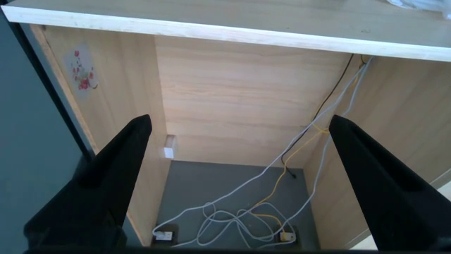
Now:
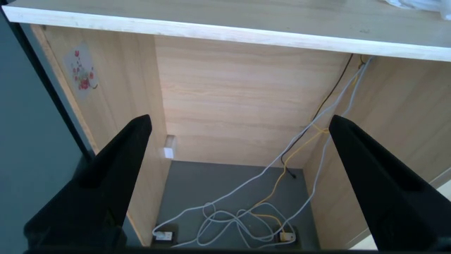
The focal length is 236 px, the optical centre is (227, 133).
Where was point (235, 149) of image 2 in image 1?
[236, 149]
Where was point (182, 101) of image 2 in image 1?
[182, 101]
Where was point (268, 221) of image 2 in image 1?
[268, 221]
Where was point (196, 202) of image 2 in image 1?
[196, 202]
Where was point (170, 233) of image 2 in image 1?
[170, 233]
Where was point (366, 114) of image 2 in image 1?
[366, 114]
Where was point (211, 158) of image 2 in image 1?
[212, 158]
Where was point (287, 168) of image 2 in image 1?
[287, 168]
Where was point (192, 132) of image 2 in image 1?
[193, 132]
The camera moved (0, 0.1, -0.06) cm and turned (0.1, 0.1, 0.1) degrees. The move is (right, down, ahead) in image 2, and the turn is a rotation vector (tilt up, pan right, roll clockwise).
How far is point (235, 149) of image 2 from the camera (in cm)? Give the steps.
Same point in image 1: (236, 149)
Lens distortion: small
Without the rotation = (236, 149) rotated by (-0.1, -0.1, -0.1) degrees = (236, 149)
Disparity in x = 236 − 235 = 1 px, too small to triangulate
Estimated depth ≈ 125.0 cm
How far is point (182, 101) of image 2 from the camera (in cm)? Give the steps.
Same point in image 1: (182, 101)
Lens distortion: small
Without the rotation = (182, 101) rotated by (-0.1, -0.1, -0.1) degrees = (182, 101)
Disparity in x = 182 − 182 = 0 px, too small to triangulate
Estimated depth ≈ 101.6 cm
